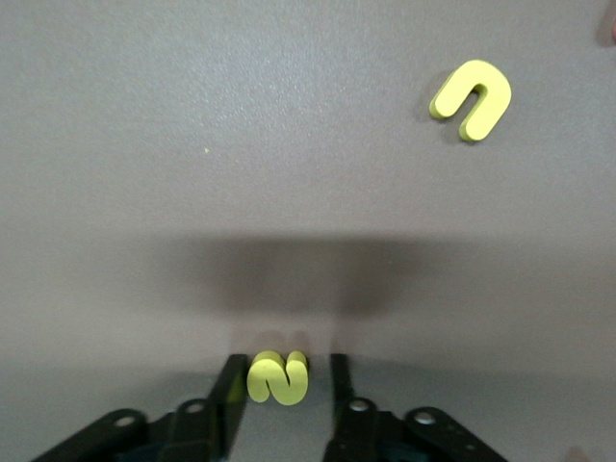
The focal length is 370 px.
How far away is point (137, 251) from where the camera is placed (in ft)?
0.479

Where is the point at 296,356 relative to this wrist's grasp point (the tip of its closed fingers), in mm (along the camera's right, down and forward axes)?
(5, -13, -12)

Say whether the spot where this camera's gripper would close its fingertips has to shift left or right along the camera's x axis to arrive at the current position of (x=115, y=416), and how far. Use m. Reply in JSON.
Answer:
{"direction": "left", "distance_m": 0.047}

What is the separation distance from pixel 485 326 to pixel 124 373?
15.2cm

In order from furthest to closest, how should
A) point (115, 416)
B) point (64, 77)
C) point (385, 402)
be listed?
point (385, 402) → point (64, 77) → point (115, 416)

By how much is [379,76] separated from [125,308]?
0.134m

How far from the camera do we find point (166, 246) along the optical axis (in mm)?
146

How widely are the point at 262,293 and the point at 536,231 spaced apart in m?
0.113

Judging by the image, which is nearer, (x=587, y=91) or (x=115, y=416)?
(x=115, y=416)

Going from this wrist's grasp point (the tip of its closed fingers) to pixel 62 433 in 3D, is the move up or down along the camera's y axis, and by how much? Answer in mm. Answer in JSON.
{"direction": "down", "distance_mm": 22}

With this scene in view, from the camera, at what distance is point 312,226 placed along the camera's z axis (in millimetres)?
147

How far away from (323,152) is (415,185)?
0.038m

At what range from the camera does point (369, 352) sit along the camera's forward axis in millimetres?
155

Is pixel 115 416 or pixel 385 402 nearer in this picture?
pixel 115 416

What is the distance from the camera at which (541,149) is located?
0.474ft

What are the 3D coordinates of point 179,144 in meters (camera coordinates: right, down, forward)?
(-0.050, -0.034, 0.140)

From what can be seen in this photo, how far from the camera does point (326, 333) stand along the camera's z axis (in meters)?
0.154

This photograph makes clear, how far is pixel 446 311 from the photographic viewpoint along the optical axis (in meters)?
0.154

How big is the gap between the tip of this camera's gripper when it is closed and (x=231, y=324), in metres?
0.036

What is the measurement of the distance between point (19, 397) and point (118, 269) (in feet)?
0.232

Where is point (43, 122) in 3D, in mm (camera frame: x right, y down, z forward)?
(-100, -42, 138)

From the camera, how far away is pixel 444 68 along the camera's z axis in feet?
0.455

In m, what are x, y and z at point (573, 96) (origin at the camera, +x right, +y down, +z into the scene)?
(0.101, -0.053, 0.142)

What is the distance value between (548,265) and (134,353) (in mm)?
174

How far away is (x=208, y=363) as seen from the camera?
154 mm

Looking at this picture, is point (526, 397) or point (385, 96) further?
point (526, 397)

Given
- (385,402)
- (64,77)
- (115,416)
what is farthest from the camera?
(385,402)
